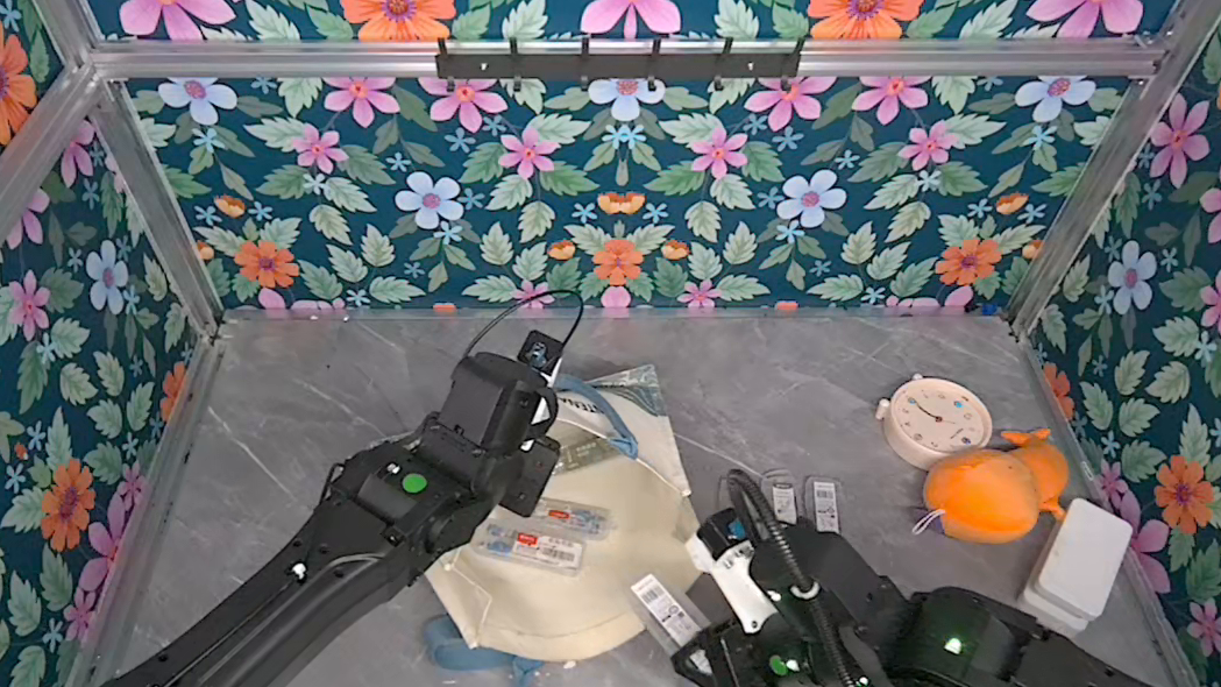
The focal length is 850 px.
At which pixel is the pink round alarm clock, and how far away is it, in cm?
(922, 420), 108.1 cm
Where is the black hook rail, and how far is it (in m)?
(582, 68), 0.935 m
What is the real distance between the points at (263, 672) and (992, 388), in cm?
99.1
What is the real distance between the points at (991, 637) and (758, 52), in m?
0.67
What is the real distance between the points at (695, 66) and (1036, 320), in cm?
67.0
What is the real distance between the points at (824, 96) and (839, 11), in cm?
10.5
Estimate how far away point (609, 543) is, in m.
1.00
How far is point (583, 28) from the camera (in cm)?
93.9
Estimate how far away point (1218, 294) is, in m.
0.90
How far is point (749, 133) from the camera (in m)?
1.05
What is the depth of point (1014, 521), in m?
0.94
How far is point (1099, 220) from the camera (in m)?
1.09
